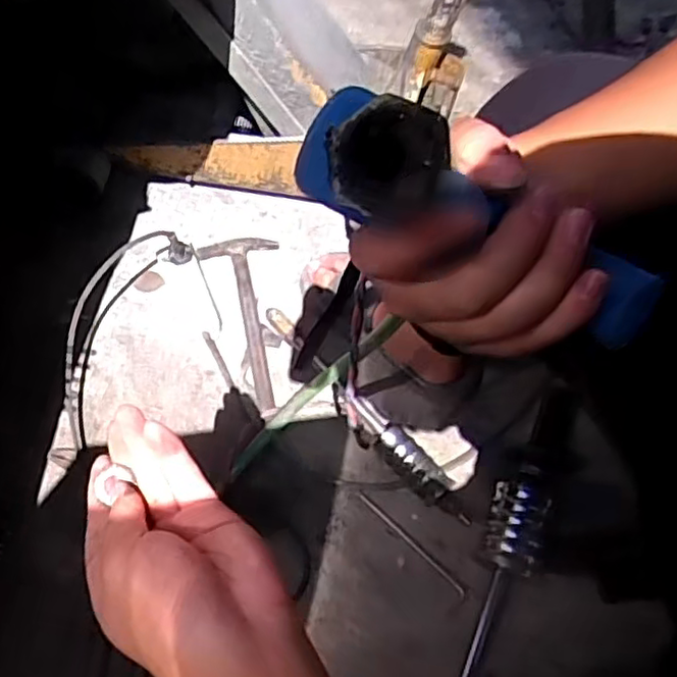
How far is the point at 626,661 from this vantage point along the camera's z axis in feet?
2.628

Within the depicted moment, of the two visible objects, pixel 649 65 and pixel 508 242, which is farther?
pixel 649 65

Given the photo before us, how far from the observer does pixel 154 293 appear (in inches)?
38.08

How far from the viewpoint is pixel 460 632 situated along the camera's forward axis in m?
0.817

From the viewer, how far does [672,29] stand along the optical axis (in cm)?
124.2

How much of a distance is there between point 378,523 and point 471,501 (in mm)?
120

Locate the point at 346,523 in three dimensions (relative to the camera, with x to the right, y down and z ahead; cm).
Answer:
(0.4, 23.4, 84.9)

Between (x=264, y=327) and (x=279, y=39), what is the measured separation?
0.376 meters

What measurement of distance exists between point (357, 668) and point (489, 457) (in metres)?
0.300

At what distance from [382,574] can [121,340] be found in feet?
1.568

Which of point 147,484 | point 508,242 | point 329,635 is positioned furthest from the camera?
point 329,635

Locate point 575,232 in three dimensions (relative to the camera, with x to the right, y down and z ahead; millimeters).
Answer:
(89, -40, 281)

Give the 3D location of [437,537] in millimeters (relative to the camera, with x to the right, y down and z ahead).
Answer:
(116, 249, 855)

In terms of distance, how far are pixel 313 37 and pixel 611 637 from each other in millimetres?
800

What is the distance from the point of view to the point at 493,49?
119.7cm

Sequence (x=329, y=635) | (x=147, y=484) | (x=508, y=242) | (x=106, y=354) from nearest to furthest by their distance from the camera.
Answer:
1. (x=508, y=242)
2. (x=147, y=484)
3. (x=329, y=635)
4. (x=106, y=354)

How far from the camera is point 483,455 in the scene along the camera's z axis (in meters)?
0.878

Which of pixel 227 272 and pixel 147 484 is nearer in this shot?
pixel 147 484

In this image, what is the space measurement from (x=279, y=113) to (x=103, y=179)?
0.967ft

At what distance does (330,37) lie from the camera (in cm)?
89.5

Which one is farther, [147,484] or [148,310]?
[148,310]

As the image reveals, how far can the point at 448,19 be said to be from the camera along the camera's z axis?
2.666 ft

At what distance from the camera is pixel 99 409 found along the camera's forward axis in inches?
34.93
